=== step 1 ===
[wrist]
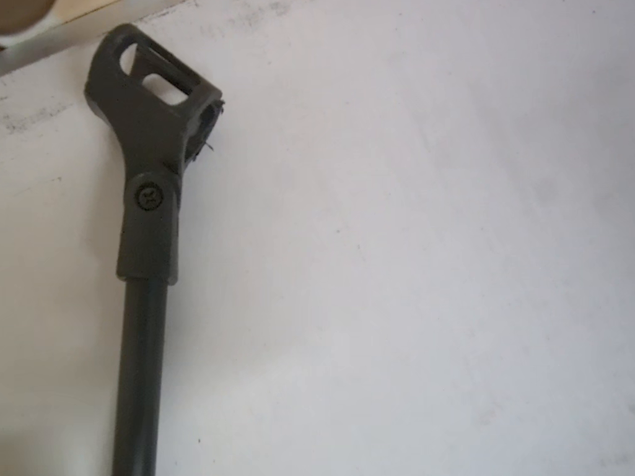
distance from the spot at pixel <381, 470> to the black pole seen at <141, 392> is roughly 9.7cm
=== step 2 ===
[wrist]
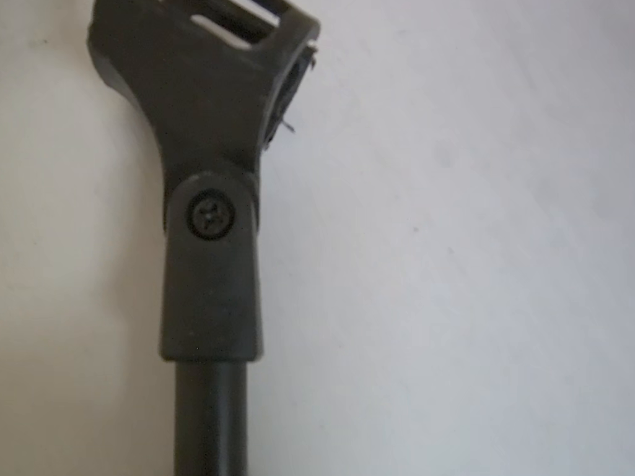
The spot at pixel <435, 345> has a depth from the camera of 11.6cm.
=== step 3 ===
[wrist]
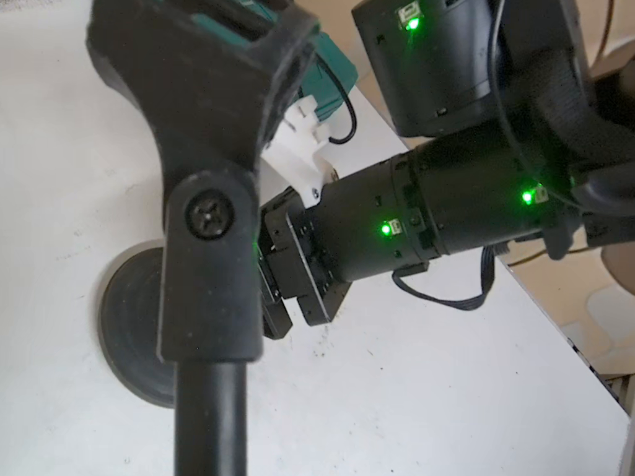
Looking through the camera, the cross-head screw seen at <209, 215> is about 8.0cm away.
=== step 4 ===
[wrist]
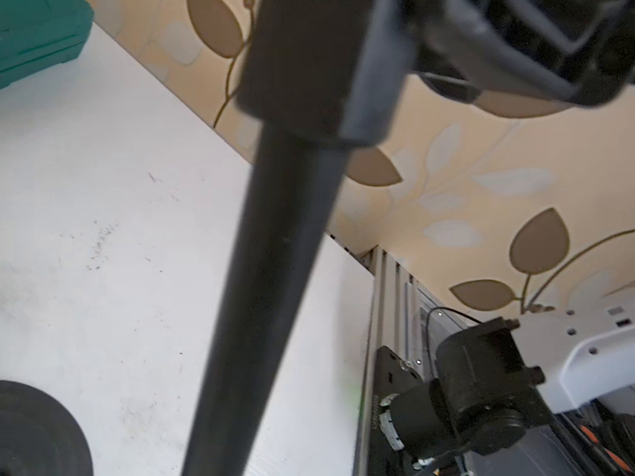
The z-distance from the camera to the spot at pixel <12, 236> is 27.1cm.
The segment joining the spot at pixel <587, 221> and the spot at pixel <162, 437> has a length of 63.1cm.
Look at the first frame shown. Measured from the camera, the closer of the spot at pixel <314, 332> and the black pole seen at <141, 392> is the black pole seen at <141, 392>.
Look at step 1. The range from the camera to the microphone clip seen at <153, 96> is 15.1cm.
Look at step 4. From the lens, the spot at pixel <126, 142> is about 42.7cm away.
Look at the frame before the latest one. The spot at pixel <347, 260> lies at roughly 24.5cm from the camera.
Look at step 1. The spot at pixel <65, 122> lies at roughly 16.9cm from the camera.
